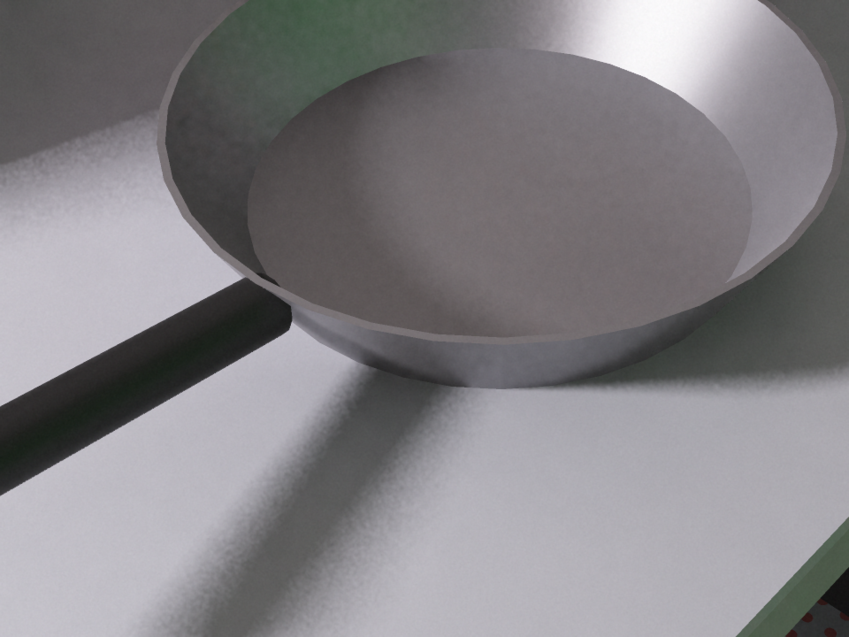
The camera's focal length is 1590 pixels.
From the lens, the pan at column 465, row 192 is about 589 mm away.
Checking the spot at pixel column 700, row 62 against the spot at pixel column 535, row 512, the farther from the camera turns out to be the spot at pixel column 700, row 62.
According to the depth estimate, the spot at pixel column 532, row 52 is 651 mm from the camera.
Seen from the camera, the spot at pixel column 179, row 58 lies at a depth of 663 mm.
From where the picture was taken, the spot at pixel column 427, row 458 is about 502 mm away.
